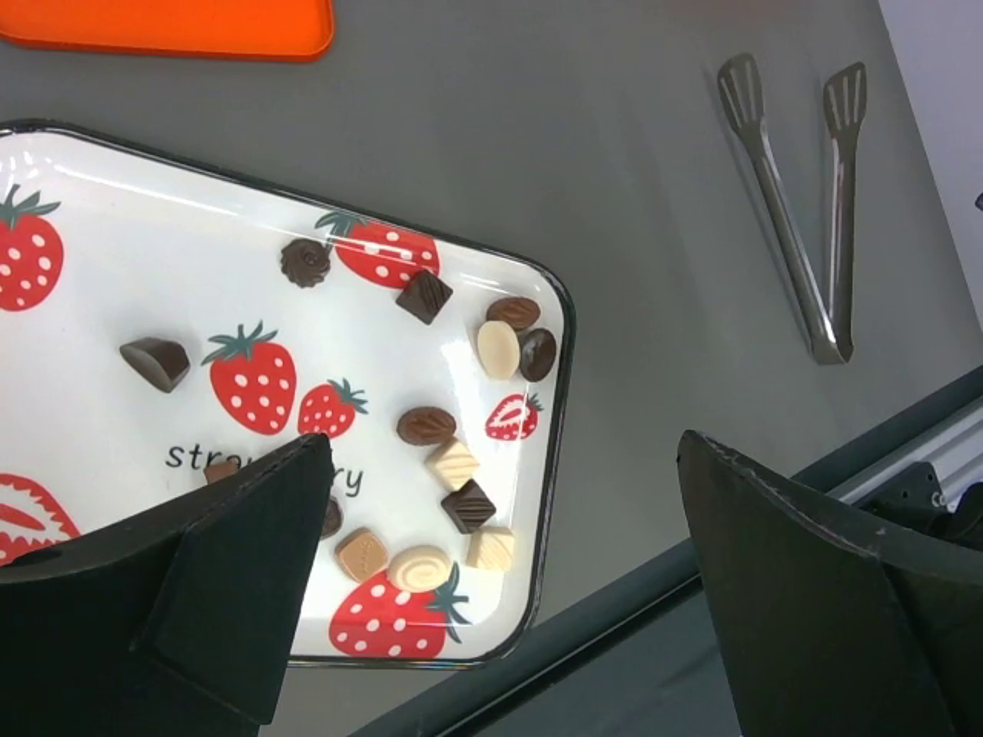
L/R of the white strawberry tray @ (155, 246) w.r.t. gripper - left
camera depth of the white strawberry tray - 33.0 cm
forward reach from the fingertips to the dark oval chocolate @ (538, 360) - 18.1 cm
